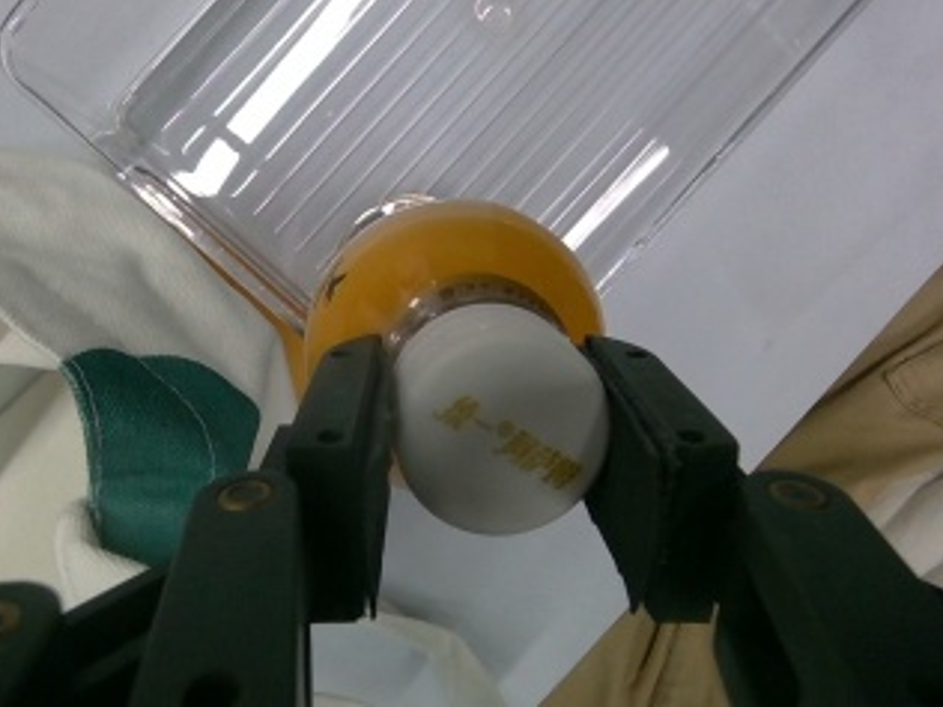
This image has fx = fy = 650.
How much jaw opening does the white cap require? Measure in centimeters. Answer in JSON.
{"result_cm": 2.9}

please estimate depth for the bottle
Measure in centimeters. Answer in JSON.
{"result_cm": 12.6}

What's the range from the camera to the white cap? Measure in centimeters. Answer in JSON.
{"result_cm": 9.1}

